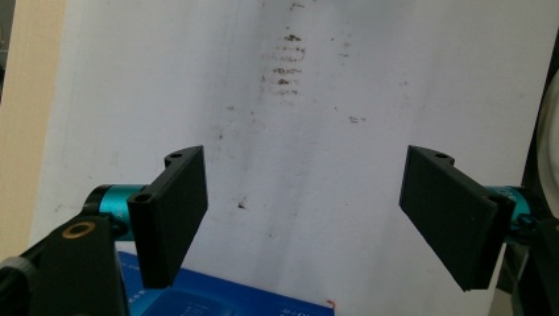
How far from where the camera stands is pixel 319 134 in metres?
0.287

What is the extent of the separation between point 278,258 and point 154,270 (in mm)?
235

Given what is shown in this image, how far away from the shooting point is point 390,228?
27.9 centimetres

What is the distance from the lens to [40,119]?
0.348 meters

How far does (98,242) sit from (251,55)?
0.867ft

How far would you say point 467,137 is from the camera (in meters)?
0.269

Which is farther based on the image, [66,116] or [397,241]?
[66,116]

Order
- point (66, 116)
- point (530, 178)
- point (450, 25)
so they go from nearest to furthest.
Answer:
point (450, 25), point (530, 178), point (66, 116)

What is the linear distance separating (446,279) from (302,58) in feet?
0.847

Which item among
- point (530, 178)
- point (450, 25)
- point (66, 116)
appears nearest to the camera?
point (450, 25)

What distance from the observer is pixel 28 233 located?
13.76 inches

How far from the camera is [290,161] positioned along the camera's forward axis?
29.1 cm

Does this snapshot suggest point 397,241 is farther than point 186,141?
No

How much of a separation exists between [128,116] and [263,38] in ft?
0.558

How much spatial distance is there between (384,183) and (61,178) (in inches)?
14.09

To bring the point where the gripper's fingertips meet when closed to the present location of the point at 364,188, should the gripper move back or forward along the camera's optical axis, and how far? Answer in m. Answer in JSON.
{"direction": "forward", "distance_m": 0.169}

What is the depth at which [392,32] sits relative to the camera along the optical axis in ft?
0.906

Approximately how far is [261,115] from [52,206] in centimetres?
26.8

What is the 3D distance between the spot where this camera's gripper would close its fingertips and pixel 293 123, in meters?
0.182

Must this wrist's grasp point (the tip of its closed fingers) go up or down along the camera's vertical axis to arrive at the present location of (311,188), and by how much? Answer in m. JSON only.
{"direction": "down", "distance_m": 0.025}

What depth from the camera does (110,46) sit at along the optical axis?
0.316m

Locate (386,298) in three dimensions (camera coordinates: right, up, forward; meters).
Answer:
(0.107, -0.139, 0.280)

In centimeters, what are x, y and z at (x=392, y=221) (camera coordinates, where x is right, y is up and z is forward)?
(11.2, -6.3, 27.9)

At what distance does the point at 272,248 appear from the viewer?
29.5cm

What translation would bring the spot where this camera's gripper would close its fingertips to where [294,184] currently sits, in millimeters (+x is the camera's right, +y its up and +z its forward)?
(6, -22, 178)

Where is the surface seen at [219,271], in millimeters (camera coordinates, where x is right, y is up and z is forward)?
(-62, -122, 303)

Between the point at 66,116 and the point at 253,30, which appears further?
the point at 66,116
